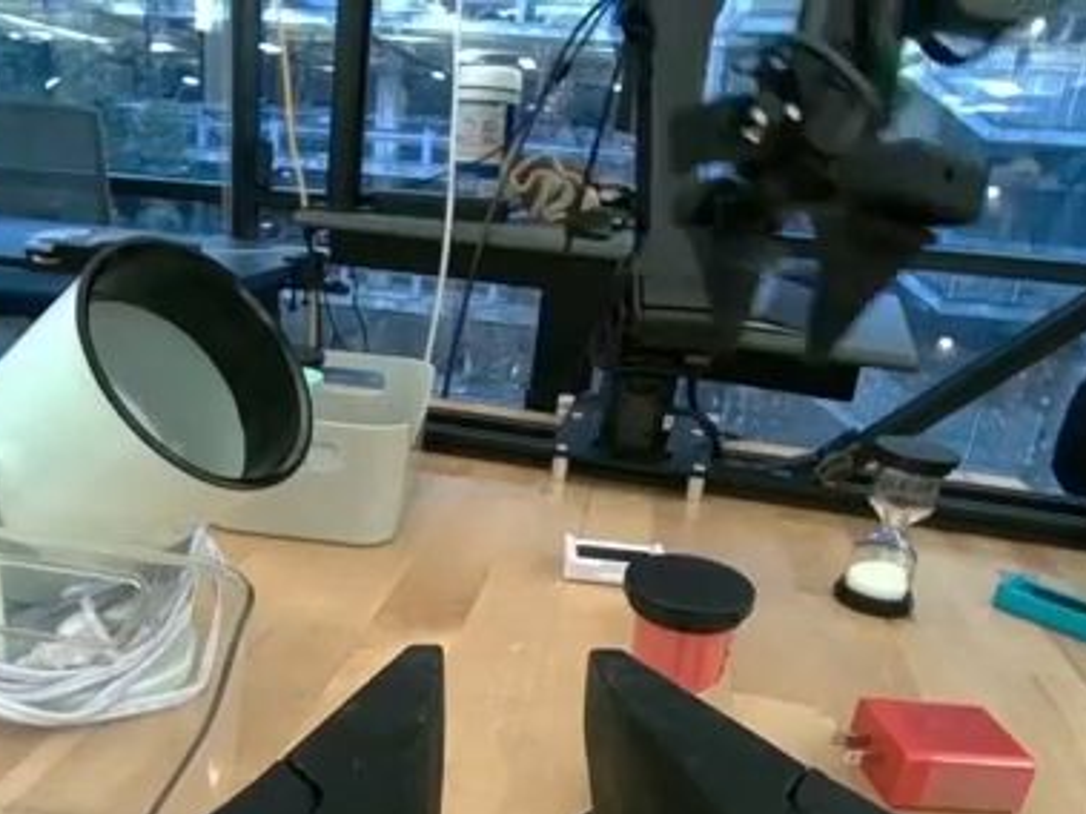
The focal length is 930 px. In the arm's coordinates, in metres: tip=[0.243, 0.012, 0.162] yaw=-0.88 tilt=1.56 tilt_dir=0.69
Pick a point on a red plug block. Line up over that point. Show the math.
Red plug block: pixel (947, 760)
Where the gripper would land: below the picture
Gap right in the picture: about 0.216 m
Gap up in the picture: about 0.221 m
Picture right, in the arm's axes = (cos(yaw), sin(yaw)) = (cos(-0.88), sin(-0.88)) = (0.637, -0.771)
Picture up, in the arm's axes = (-sin(yaw), cos(yaw)) = (0.771, 0.637)
Move = gap right * picture right + gap up * picture up = 0.216 * (0.637, -0.771) + 0.221 * (0.771, 0.637) = (0.308, -0.026) m
New position = tip + move = (0.243, 0.012) + (0.308, -0.026) = (0.551, -0.014) m
Length of the move = sqrt(0.308^2 + (-0.026)^2) = 0.309 m
Lined up before the move (within 0.02 m)? 0.309 >= 0.02, so no
